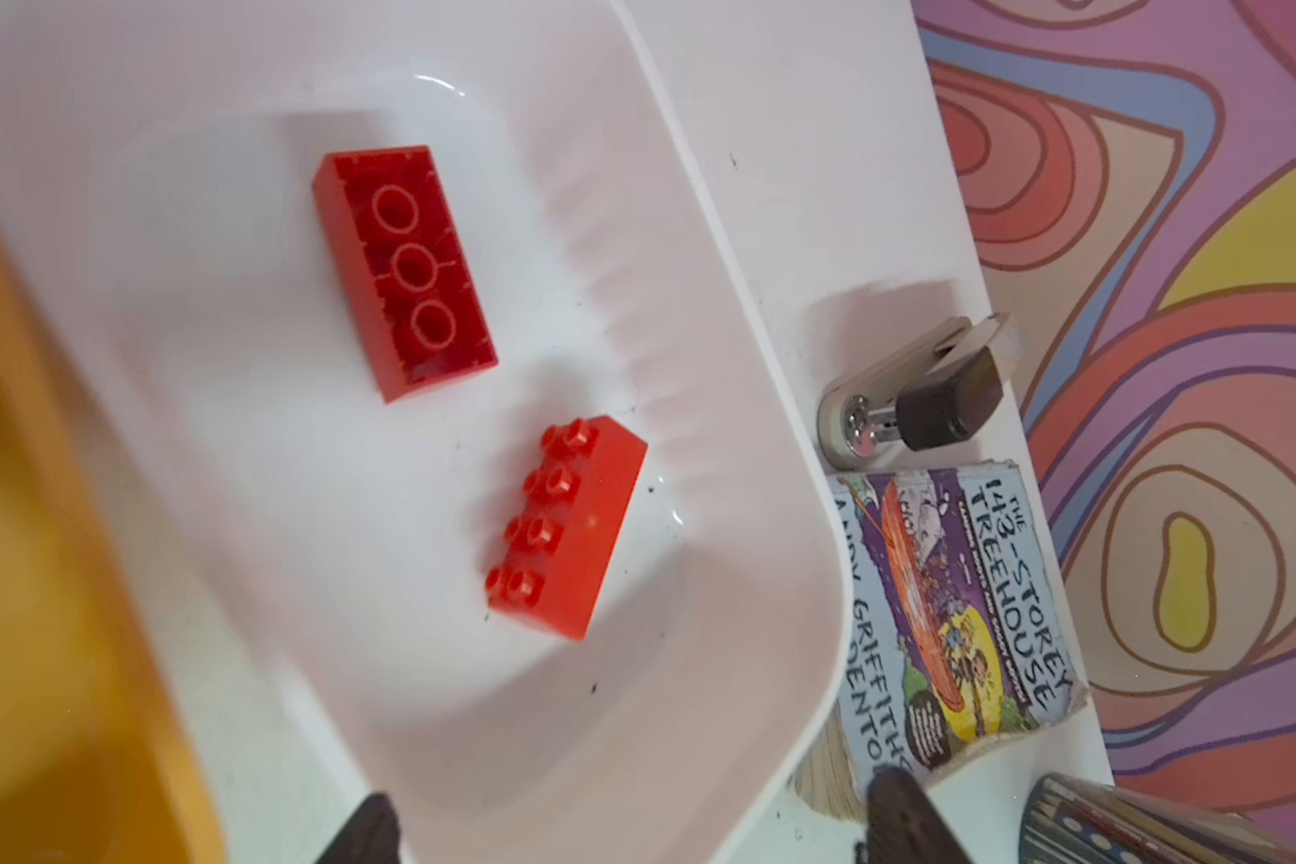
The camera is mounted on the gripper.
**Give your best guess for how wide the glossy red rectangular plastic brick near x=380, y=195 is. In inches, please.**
1.4 in

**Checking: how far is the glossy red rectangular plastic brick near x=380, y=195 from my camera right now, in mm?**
189 mm

